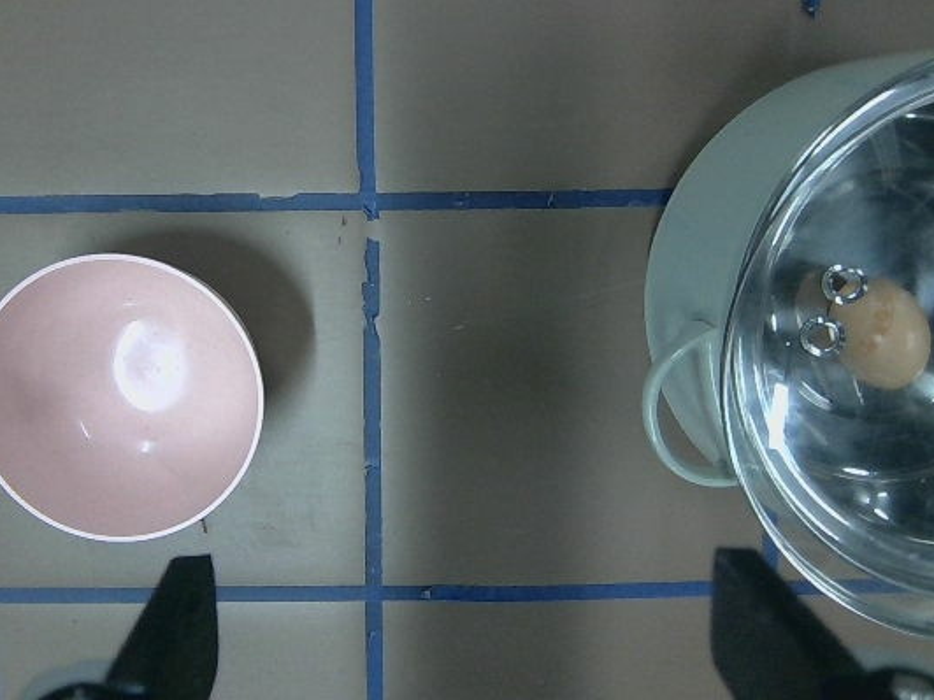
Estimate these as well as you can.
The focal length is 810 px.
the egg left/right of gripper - right
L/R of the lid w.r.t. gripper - right
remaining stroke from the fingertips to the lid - 0.275 m
